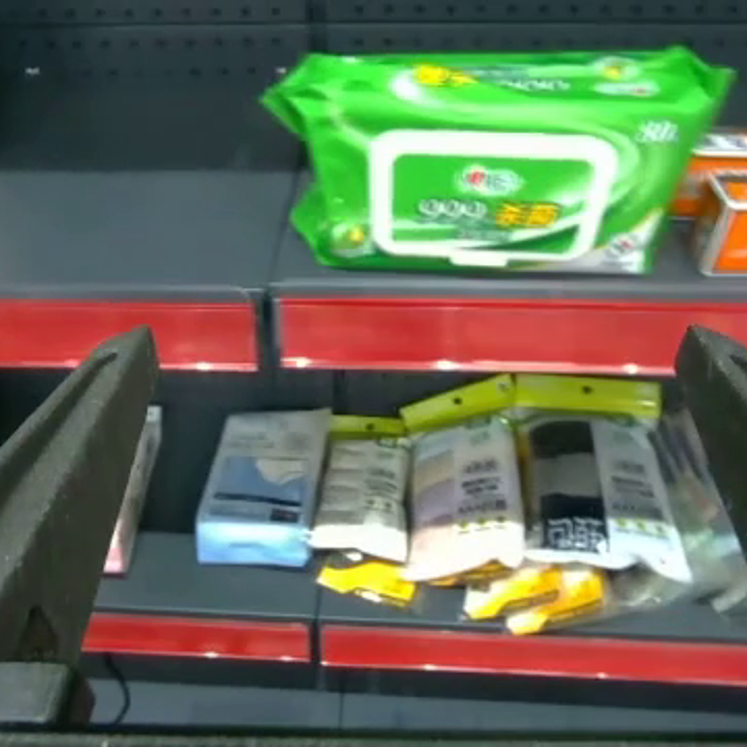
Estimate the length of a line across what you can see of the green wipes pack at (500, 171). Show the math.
True span ~ 10.8 cm
Edges: (498, 55), (502, 269)
Apparent span = sqrt((502 - 498)**2 + (269 - 55)**2) = 214 px
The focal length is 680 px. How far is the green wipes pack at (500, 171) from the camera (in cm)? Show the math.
Distance = focal length * true span / apparent span = 680 * 10.8 / 214 = 34.3 cm
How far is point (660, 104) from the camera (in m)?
0.303
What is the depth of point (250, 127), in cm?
53.2
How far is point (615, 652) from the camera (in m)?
0.624
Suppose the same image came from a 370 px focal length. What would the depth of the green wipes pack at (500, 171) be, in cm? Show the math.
Distance = focal length * true span / apparent span = 370 * 10.8 / 214 = 18.7 cm
